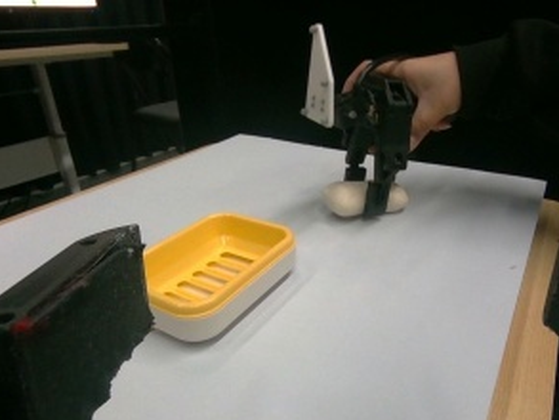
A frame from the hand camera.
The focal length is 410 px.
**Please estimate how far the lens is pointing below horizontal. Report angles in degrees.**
24

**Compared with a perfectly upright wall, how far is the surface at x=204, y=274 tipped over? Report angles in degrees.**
89

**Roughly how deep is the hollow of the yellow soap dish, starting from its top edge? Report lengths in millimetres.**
25

